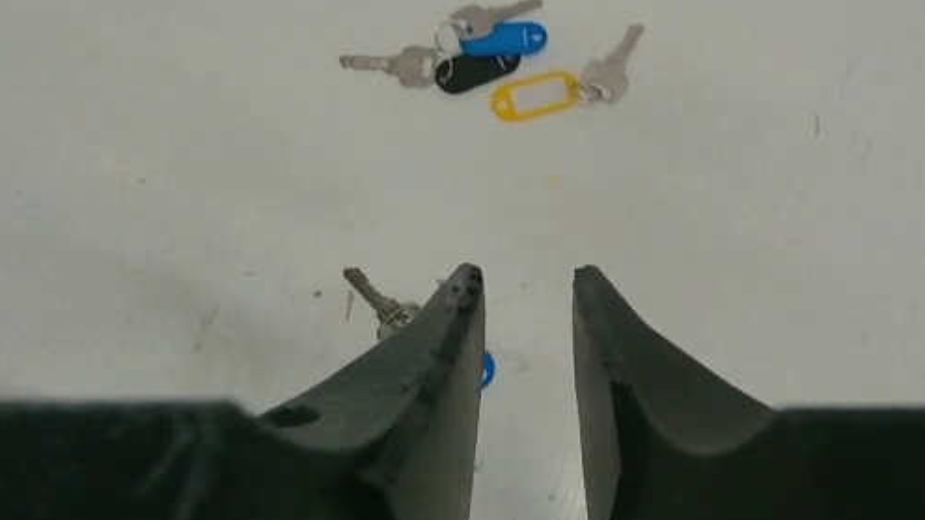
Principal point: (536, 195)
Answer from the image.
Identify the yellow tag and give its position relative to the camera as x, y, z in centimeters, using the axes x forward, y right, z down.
39.2, -0.9, -5.0
